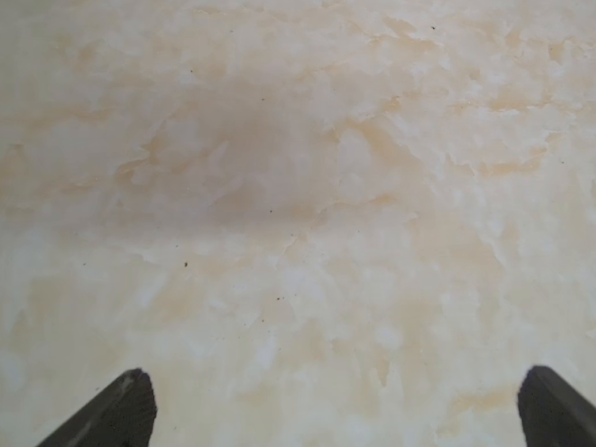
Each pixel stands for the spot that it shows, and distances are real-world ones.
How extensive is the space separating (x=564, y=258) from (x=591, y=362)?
0.199 ft

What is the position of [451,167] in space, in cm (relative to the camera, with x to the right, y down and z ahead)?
(11.2, -3.8, 26.9)

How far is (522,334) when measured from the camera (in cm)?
24.1

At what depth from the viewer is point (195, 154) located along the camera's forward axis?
0.28 m

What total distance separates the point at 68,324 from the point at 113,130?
0.12 m

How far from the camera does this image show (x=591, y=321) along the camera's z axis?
9.50 inches

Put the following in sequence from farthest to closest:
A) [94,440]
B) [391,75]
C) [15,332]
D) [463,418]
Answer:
1. [391,75]
2. [15,332]
3. [463,418]
4. [94,440]

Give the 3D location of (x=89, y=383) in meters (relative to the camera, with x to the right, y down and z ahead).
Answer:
(-0.119, 0.085, 0.246)

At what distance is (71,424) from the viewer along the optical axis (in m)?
0.08

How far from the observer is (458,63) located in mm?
291

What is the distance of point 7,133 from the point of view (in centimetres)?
28.5

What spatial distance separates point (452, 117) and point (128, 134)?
0.24 meters

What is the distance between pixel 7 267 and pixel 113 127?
104 mm

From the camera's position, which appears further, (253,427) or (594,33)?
(594,33)

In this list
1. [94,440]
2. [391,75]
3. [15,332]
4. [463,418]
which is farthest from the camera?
[391,75]

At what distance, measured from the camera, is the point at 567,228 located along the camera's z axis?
10.04 inches

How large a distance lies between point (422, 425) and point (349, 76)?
0.739 feet

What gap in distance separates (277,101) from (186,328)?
15.7cm

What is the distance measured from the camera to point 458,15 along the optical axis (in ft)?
0.99

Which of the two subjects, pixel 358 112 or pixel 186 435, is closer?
pixel 186 435

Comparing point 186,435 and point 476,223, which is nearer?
point 186,435

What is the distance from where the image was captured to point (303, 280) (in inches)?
10.01

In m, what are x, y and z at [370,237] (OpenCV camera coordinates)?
(0.050, 0.008, 0.259)
